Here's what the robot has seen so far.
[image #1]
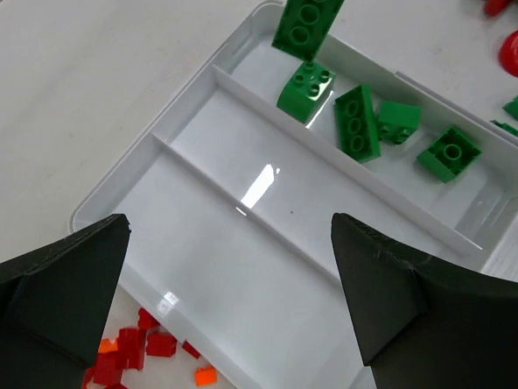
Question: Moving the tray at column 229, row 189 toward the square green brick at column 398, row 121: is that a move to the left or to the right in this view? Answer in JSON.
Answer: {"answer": "right"}

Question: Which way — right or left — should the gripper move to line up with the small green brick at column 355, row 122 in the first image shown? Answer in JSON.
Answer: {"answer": "right"}

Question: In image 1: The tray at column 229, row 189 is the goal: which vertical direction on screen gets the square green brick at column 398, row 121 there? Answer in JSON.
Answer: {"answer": "down"}

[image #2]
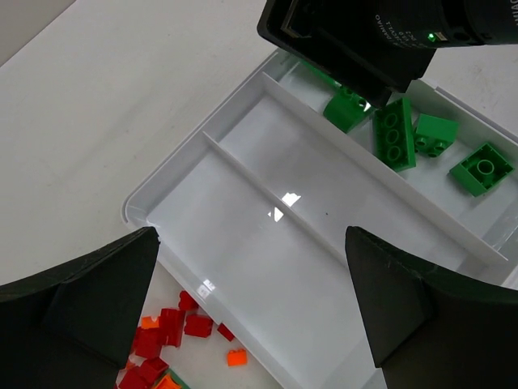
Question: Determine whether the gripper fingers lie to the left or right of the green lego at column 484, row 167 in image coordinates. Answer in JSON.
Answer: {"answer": "left"}

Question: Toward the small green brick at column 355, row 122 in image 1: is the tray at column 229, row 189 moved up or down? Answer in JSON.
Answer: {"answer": "up"}

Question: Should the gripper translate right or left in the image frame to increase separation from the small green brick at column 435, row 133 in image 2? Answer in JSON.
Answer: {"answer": "left"}

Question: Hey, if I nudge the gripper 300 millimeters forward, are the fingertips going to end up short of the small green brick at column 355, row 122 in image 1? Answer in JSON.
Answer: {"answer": false}

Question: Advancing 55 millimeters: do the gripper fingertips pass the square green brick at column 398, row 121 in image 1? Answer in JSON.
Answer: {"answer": false}

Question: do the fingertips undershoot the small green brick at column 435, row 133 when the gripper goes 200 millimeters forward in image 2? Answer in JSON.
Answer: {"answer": false}

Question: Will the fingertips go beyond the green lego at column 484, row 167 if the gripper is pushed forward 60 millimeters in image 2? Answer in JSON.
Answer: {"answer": false}

